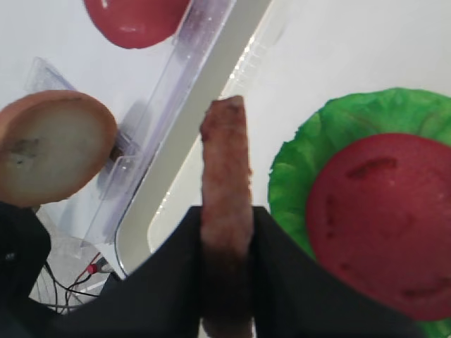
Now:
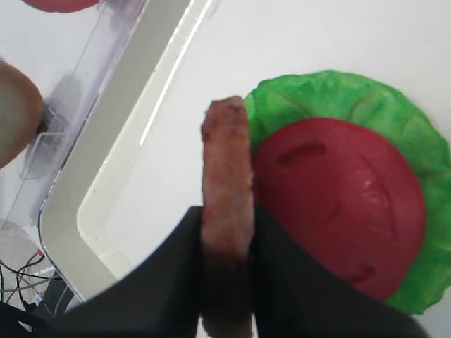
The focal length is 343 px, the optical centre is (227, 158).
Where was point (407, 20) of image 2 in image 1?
out of view
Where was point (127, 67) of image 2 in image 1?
[198, 94]
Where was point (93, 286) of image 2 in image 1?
hidden
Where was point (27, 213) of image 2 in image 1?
[100, 231]
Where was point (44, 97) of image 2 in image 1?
[117, 124]
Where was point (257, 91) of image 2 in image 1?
[324, 110]
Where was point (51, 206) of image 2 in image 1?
[126, 223]
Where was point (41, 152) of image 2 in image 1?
[116, 173]
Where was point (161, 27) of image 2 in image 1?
[228, 56]
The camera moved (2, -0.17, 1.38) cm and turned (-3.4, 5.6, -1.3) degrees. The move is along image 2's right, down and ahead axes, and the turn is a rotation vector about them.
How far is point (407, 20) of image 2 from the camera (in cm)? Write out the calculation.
Match in image 1: out of view, so can't triangulate
Estimated depth ≈ 15.6 cm
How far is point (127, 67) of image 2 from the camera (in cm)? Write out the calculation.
Match in image 1: (198, 94)
Lens distortion: small
With the camera's turn undone = (198, 94) rotated by (3.4, -5.6, 1.3) degrees = (165, 71)
Shift in x = 165 − 127 = 38 px
Pixels from centre = 165 − 227 = -62 px
Depth = (focal length × move right − pixels from centre × move ahead) / shift = (343 × 2 − (-62) × 1.38) / 38 = (686 − (-85.56)) / 38 = 771.56 / 38 = 20.3 cm
